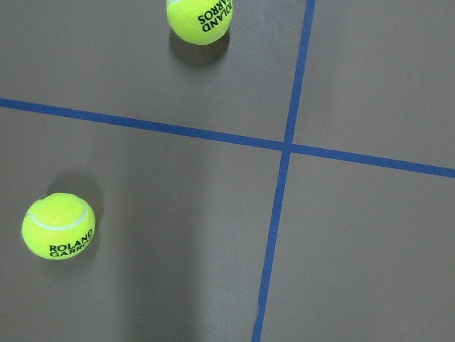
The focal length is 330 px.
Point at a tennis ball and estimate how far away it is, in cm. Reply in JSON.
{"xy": [59, 222], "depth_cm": 31.8}
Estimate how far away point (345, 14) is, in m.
0.377
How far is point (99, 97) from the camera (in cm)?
37.8
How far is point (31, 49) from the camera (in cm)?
37.7
